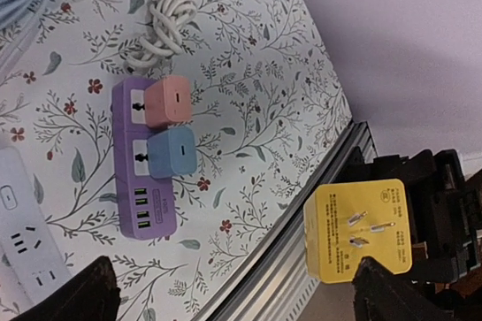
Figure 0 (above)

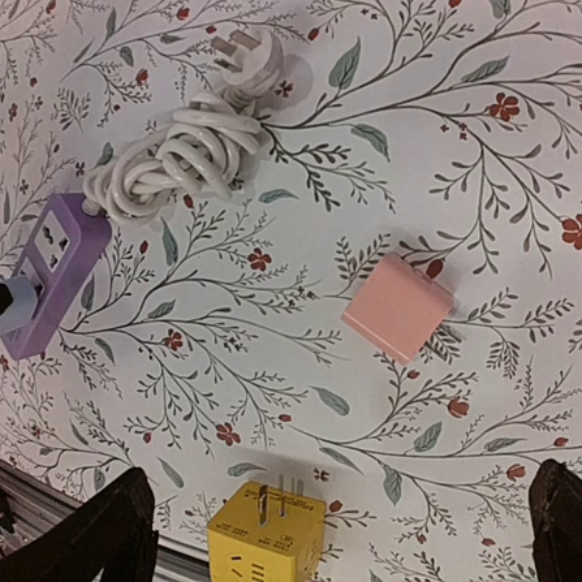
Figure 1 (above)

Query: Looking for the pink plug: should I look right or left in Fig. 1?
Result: right
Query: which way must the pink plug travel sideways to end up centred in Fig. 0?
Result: right
